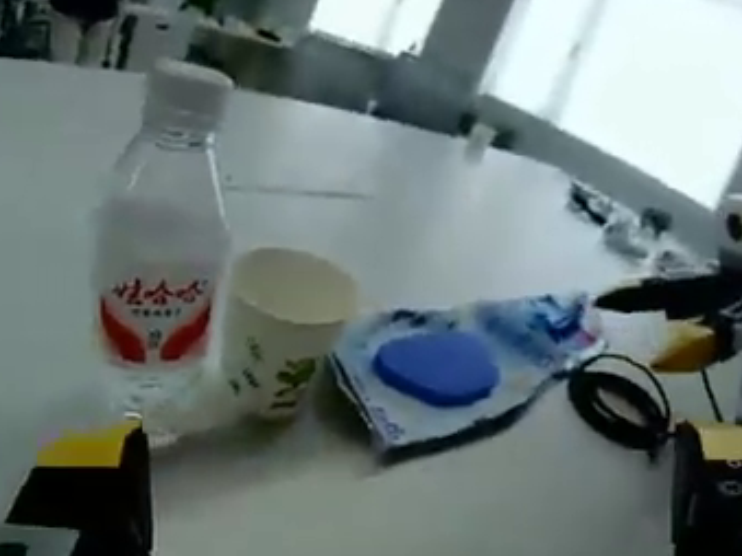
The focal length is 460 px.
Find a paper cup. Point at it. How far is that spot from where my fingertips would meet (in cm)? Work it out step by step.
Where the fingertips would meet: at (389, 413), depth: about 12.4 cm
Paper cup: at (292, 300), depth: about 26.4 cm
Ahead = object depth - fingertip depth = 26.4 - 12.4 = 14.0 cm
Right of the fingertips: about -5.9 cm
Down from the fingertips: about -1.2 cm
Total distance = sqrt(ahead^2 + right^2 + down^2) = sqrt(14.0^2 + (-5.9)^2 + (-1.2)^2) = 15.2 cm
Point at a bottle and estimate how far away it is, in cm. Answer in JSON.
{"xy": [165, 235], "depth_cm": 14.8}
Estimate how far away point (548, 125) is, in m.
2.65
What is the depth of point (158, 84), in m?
0.13
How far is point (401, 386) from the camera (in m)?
0.30
